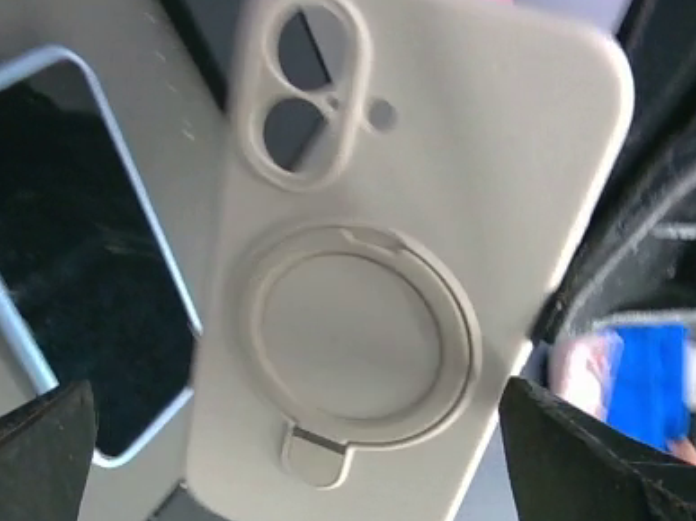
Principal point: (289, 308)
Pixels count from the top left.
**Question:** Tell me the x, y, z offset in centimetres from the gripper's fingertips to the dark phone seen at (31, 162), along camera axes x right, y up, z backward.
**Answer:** (-8.9, 6.9, -9.0)

